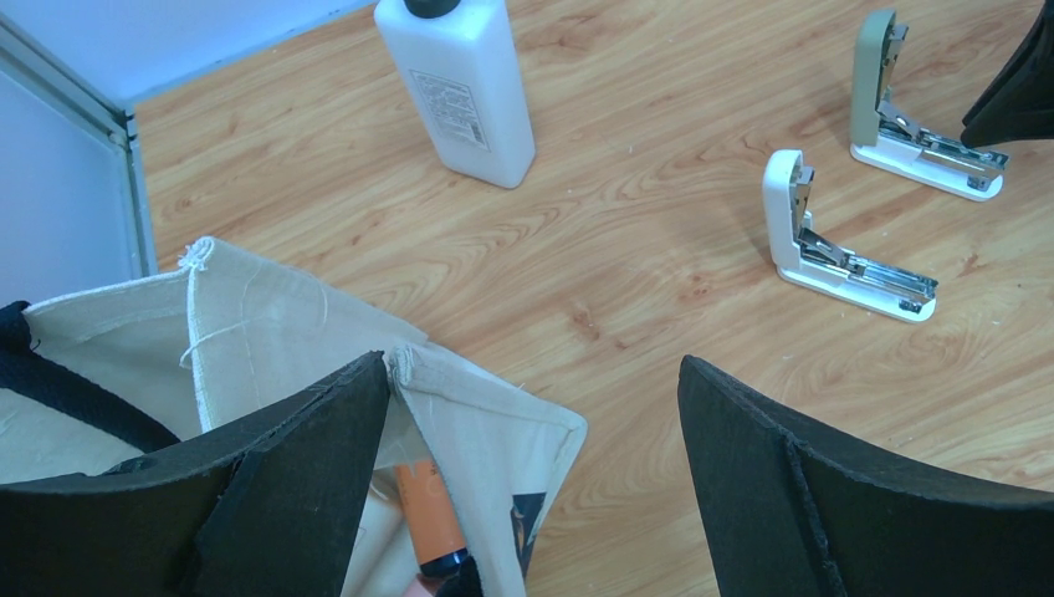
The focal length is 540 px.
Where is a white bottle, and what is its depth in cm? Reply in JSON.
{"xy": [448, 36], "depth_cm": 31.3}
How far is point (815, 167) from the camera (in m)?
0.43
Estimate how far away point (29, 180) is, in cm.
45.1
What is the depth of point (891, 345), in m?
0.37
